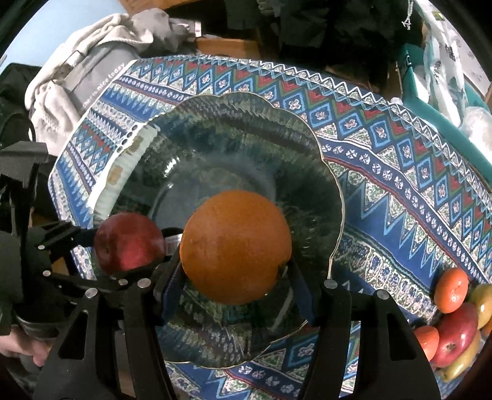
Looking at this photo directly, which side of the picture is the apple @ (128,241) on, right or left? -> Left.
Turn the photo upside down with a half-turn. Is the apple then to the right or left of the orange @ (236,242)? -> Right.
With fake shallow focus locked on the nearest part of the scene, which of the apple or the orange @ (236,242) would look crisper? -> The orange.
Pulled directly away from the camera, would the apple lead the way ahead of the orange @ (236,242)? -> Yes.
